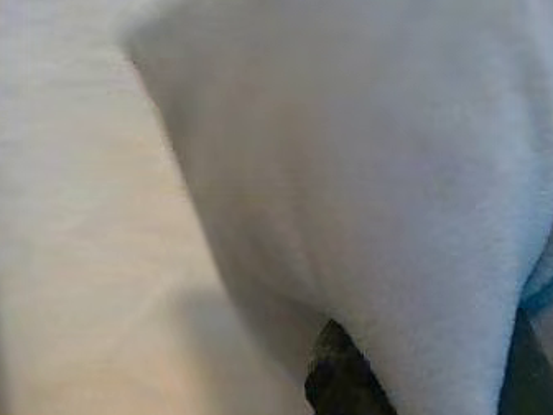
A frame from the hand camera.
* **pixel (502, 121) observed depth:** 83 mm
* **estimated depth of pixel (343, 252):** 77 mm
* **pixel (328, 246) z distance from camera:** 80 mm
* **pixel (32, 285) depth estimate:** 448 mm
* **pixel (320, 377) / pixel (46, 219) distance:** 464 mm
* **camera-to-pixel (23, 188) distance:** 541 mm
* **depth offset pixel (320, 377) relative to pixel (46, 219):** -434 mm
